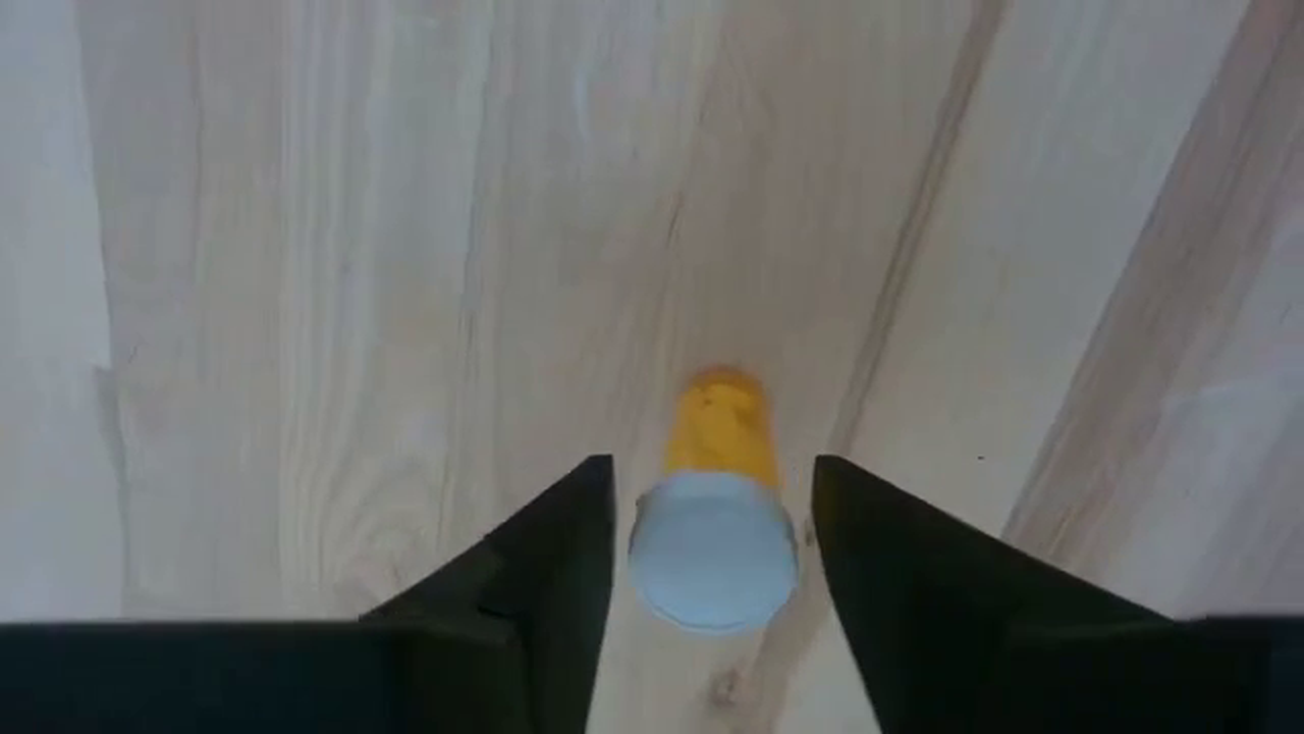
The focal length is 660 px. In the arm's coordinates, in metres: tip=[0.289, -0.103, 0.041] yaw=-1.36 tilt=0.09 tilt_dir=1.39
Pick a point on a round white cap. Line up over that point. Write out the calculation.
Round white cap: pixel (714, 553)
Going straight down, the gripper lands at: (718, 488)
Error right in the image ≈ -0.001 m
Error up in the image ≈ -0.008 m
Image right, in the arm's axes = (cos(yaw), sin(yaw)) = (cos(-1.36), sin(-1.36)) = (0.209, -0.978)
Image up, in the arm's axes = (-sin(yaw), cos(yaw)) = (0.978, 0.209)
Move = error right × image right + error up × image up = -0.001 × (0.209, -0.978) + (-0.008) × (0.978, 0.209) = (-0.008, -0.001) m
New position = tip + move = (0.289, -0.103) + (-0.008, -0.001) = (0.281, -0.104) m
Length of the move = √((-0.008)² + (-0.001)²) = 0.008 m
Lined up to begin with (within 0.02 m)? 0.008 < 0.02, so yes
